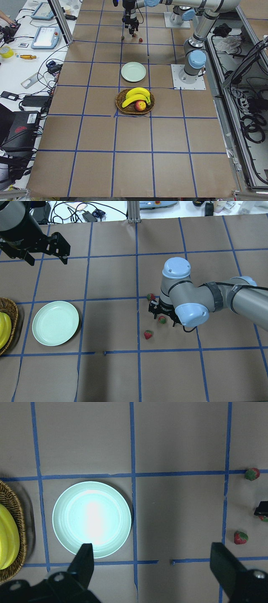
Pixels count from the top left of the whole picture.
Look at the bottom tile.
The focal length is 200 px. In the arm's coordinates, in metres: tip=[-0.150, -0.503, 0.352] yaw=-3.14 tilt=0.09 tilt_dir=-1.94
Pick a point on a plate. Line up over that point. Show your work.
Plate: at (92, 518)
Spot straight below the gripper: (140, 500)
Gap right in the picture ≈ -0.124 m
Gap up in the picture ≈ -0.046 m
Picture right, in the arm's axes = (cos(yaw), sin(yaw)) = (cos(-3.14), sin(-3.14)) = (-1.000, -0.002)
Picture up, in the arm's axes = (-sin(yaw), cos(yaw)) = (0.002, -1.000)
Move = gap right × picture right + gap up × picture up = -0.124 × (-1.000, -0.002) + (-0.046) × (0.002, -1.000) = (0.124, 0.046) m
New position = tip + move = (-0.150, -0.503) + (0.124, 0.046) = (-0.026, -0.457) m
Distance to move = √(0.124² + 0.046²) = 0.132 m
Lined up already (within 0.02 m)? 0.132 ≥ 0.02, so no
